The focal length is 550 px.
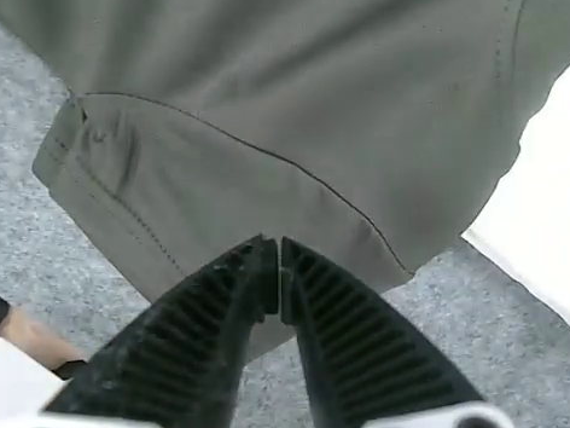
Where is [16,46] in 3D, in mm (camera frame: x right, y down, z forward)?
(-93, -58, 191)

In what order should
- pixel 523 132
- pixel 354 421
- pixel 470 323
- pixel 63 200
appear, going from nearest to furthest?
pixel 354 421 < pixel 523 132 < pixel 63 200 < pixel 470 323

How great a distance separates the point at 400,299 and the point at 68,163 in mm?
147

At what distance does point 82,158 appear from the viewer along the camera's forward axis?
210 millimetres

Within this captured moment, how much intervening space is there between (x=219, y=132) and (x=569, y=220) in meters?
0.130

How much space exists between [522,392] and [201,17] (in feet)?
0.738

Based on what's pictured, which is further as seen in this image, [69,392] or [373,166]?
[373,166]

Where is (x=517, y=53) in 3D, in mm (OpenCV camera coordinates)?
(78, -54, 179)

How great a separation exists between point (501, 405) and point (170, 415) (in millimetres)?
233

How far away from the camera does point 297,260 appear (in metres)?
0.126

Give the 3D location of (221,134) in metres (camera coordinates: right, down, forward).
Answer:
(-0.023, -0.028, 0.196)

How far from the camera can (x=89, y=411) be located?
83 mm

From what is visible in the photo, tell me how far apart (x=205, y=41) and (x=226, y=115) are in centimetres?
2.6

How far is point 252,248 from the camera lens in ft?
0.427

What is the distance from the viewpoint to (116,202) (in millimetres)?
218

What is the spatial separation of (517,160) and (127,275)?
0.523 feet

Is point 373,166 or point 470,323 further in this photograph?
point 470,323

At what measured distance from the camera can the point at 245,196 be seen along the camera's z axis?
20.5cm

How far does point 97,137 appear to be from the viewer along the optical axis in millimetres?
205

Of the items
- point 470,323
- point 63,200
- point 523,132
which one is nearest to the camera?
point 523,132

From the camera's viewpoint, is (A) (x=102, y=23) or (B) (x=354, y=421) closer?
(B) (x=354, y=421)

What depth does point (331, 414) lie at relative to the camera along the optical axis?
0.087 metres

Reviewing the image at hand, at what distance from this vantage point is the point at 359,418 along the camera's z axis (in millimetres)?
84
